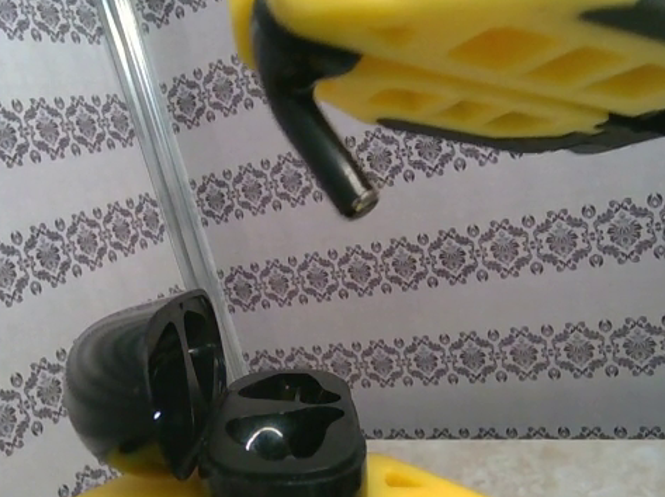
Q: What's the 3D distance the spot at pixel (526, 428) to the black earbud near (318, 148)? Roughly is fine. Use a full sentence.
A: The 3D distance between the spot at pixel (526, 428) and the black earbud near (318, 148) comes to 710 mm.
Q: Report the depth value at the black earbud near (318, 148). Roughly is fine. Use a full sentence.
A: The black earbud near (318, 148) lies at roughly 73 mm from the camera.
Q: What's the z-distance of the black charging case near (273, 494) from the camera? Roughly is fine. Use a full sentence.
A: The camera sees the black charging case near (273, 494) at a depth of 57 mm.
